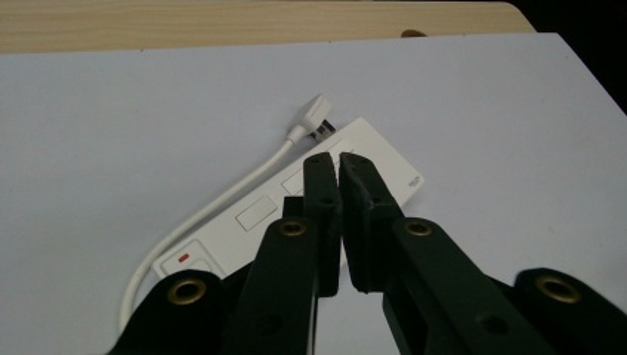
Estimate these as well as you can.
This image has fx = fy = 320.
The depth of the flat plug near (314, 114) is 27.5 centimetres.
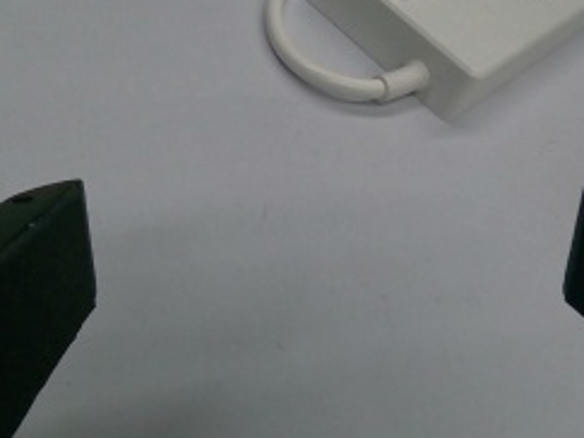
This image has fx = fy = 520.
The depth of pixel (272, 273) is 15.3 centimetres.
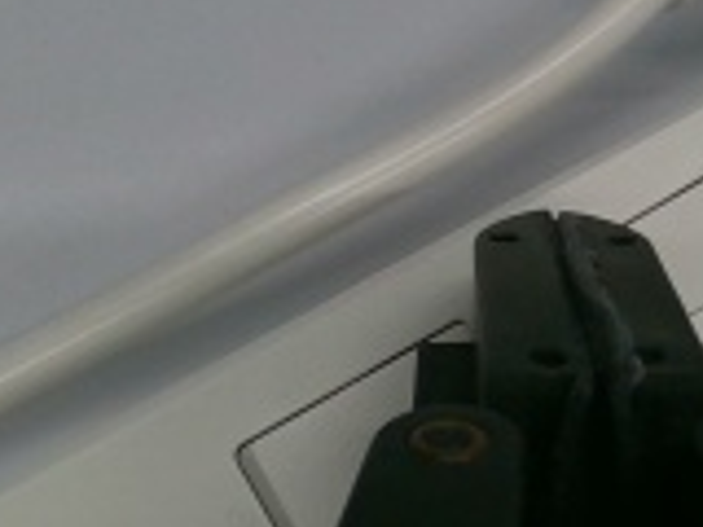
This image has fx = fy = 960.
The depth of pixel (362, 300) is 10.9 centimetres.
